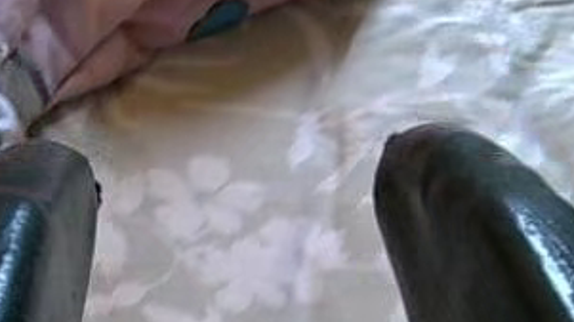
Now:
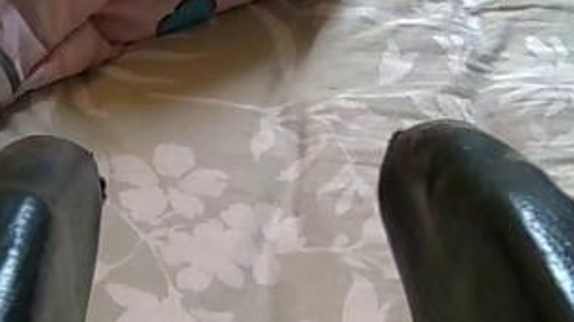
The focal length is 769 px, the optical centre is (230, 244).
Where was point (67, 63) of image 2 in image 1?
[97, 74]
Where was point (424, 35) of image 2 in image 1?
[465, 34]
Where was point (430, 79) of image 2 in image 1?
[471, 81]
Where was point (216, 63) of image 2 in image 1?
[249, 69]
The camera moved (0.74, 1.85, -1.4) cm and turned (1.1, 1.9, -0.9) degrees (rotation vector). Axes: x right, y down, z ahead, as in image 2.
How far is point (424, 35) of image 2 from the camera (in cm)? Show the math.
Match in image 1: (465, 34)
Lens distortion: small
Corrected for the turn = (465, 34) rotated by (-1.1, -1.9, 0.9) degrees = (439, 55)
Shift in y = 55 - 35 = 20 px
Pixels from centre = 55 - 244 = -189 px
Depth = (focal length × move down - pixels from centre × move ahead) / shift = (769 × 1.85 - (-189) × (-1.4)) / 20 = (1422.65 - 264.6) / 20 = 1158.05 / 20 = 57.9 cm
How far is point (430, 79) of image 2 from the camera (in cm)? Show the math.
Match in image 1: (471, 81)
Lens distortion: small
Corrected for the turn = (471, 81) rotated by (-1.1, -1.9, 0.9) degrees = (445, 101)
Shift in y = 101 - 79 = 22 px
Pixels from centre = 101 - 244 = -143 px
Depth = (focal length × move down - pixels from centre × move ahead) / shift = (769 × 1.85 - (-143) × (-1.4)) / 22 = (1422.65 - 200.2) / 22 = 1222.45 / 22 = 55.6 cm
